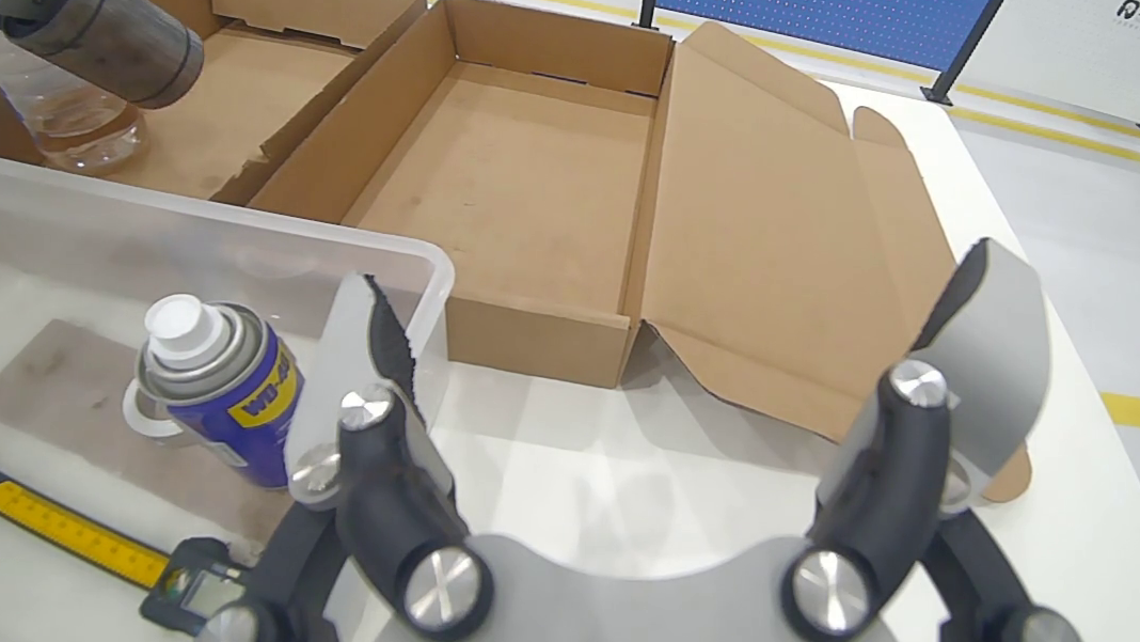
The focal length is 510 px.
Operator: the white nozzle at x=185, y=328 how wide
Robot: 2.6 centimetres
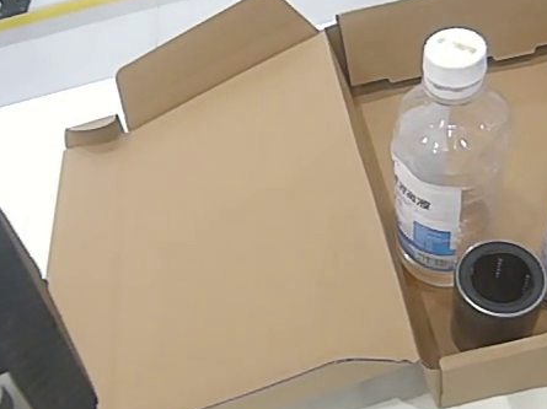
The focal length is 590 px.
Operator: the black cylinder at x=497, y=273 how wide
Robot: 4.7 centimetres
